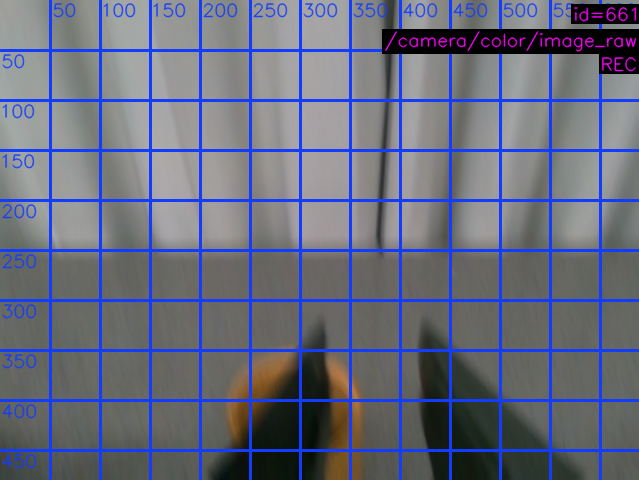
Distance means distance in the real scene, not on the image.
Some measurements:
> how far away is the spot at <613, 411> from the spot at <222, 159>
51.2 cm
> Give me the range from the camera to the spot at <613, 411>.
43.0 cm
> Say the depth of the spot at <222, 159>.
62.6 cm
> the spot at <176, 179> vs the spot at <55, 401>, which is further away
The spot at <176, 179>
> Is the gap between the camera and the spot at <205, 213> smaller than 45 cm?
No
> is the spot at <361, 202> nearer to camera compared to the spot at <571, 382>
No
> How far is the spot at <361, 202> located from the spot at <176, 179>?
24.5 cm
